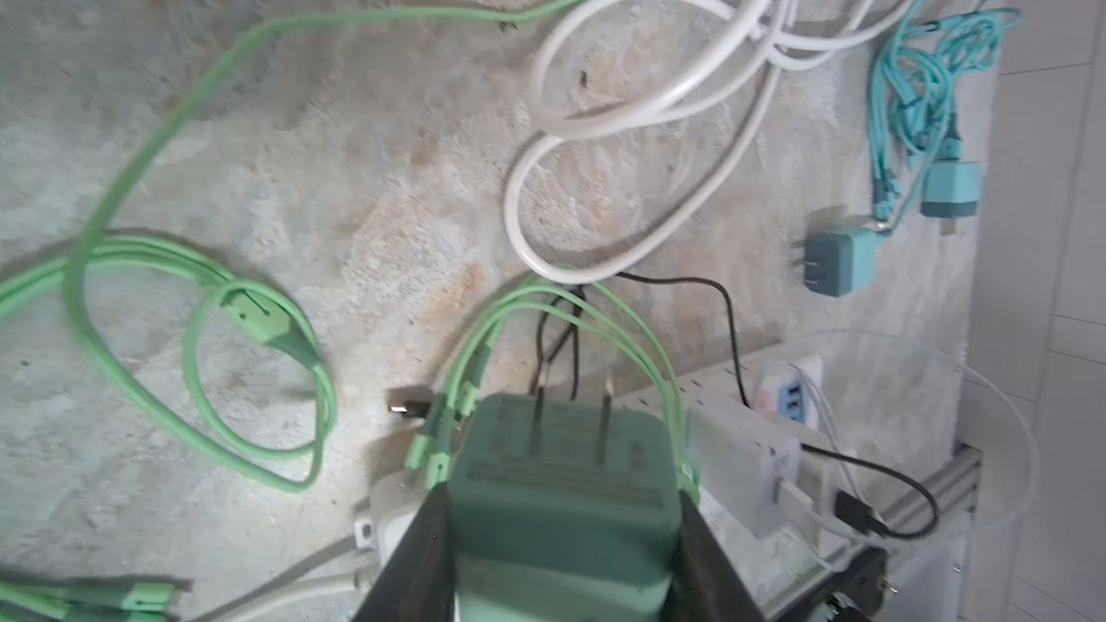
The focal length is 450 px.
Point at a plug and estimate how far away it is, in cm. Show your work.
Position in the image: (839, 250)
Edge pixels: (805, 260), (875, 262)
Apparent size = √((875 - 805)² + (262 - 260)²) = 70 px
Real size ≈ 5.3 cm
Depth = focal length × real size / apparent size = 450 × 5.3 / 70 = 34.1 cm
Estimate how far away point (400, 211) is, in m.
0.204
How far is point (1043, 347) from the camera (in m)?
0.493
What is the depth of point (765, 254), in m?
0.322
